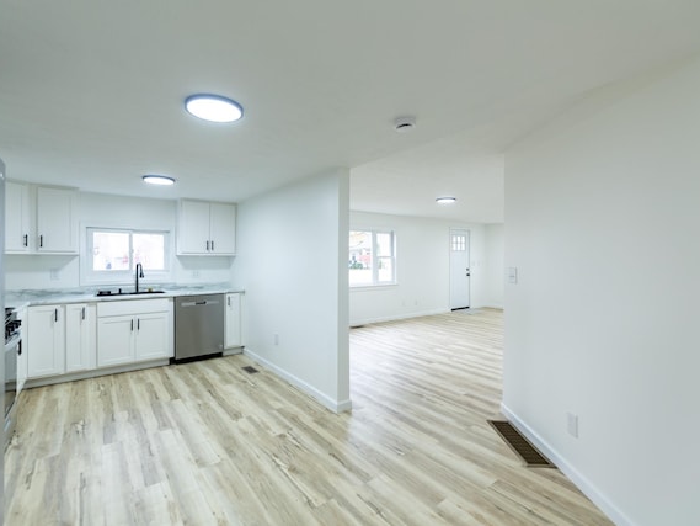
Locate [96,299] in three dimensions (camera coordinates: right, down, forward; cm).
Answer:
(-291, 43, 367)

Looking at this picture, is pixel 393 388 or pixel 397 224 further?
pixel 397 224

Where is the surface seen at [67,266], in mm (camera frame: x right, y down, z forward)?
(-3576, 49, 4024)

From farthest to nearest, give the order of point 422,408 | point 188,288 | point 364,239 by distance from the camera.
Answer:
point 364,239, point 188,288, point 422,408

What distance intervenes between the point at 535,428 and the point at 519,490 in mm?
627

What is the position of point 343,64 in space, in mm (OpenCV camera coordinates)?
(-30, -859, 1435)

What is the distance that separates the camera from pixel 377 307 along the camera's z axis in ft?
23.3

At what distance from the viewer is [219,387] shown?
3.49 metres

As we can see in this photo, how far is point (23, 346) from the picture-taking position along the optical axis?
3195 millimetres

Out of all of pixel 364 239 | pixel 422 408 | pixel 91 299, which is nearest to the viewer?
pixel 422 408

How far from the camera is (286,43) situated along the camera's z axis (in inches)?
50.6

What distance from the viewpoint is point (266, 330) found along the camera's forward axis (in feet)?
13.8

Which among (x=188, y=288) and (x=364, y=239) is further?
(x=364, y=239)

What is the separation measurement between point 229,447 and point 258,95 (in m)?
2.37

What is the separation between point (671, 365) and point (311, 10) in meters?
2.07

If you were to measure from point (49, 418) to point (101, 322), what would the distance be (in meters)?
1.22

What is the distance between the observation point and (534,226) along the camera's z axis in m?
2.52

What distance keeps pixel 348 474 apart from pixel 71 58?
2.63m

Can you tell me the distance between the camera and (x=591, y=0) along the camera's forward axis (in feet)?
3.65

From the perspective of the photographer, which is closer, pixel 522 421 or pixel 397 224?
pixel 522 421

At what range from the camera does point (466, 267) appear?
29.5 feet

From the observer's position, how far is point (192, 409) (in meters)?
2.96

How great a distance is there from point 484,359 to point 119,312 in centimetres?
468
